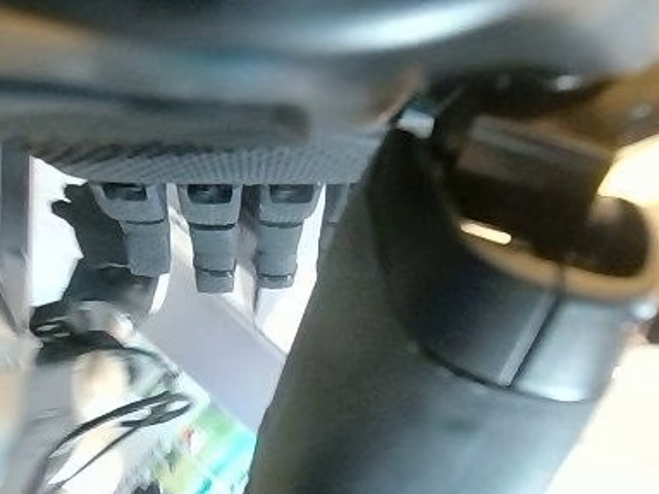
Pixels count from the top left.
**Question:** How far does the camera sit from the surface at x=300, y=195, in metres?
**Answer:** I'd say 0.131 metres.

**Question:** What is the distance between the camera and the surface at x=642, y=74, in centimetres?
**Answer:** 5.4 centimetres, roughly.

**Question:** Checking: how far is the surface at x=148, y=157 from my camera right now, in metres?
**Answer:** Approximately 0.079 metres.

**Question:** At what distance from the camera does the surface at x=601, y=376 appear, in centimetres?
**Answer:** The surface at x=601, y=376 sits about 5.1 centimetres away.

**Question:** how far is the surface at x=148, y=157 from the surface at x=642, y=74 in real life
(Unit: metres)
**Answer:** Close to 0.061 metres.

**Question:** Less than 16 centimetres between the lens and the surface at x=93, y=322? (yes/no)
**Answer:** no

